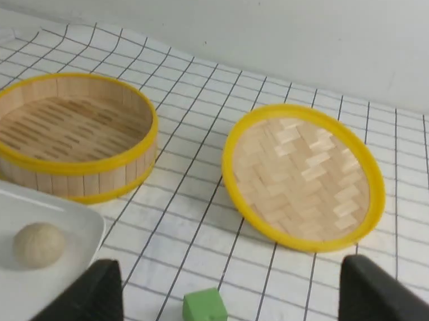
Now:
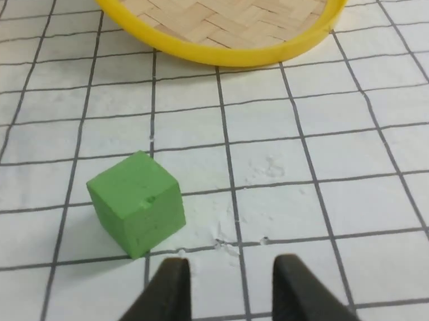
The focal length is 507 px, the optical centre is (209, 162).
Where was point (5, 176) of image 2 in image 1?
[143, 264]
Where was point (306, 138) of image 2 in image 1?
[308, 310]
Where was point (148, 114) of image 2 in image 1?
[227, 255]
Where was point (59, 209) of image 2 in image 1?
[164, 296]
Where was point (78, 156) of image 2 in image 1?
[182, 267]
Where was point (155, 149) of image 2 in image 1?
[223, 280]
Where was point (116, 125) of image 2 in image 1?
[208, 256]
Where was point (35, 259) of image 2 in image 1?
[146, 320]
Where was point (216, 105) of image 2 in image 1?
[267, 266]
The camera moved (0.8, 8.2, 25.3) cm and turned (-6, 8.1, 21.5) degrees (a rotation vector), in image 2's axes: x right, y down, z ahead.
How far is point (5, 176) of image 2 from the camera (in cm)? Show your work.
Match in image 1: (143, 264)
Lens distortion: small
With the camera's turn undone = (143, 264) rotated by (6, -8.1, -21.5) degrees = (105, 243)
Parallax in x = 105 - 5 = 100 px
Pixels from centre = 105 - 209 = -104 px
Depth = (focal length × move right - pixels from centre × move ahead) / parallax = (507 × 0.8 - (-104) × 25.3) / 100 = (405.6 - (-2631.2)) / 100 = 3036.8 / 100 = 30.4 cm
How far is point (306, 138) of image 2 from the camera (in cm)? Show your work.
Match in image 1: (308, 310)
Lens distortion: small
With the camera's turn undone = (308, 310) rotated by (6, -8.1, -21.5) degrees = (271, 221)
Parallax in y = 221 - 138 = 83 px
Pixels from centre = 221 - 162 = 59 px
Depth = (focal length × move down - pixels from centre × move ahead) / parallax = (507 × 8.2 - 59 × 25.3) / 83 = (4157.4 - 1492.7) / 83 = 2664.7 / 83 = 32.1 cm
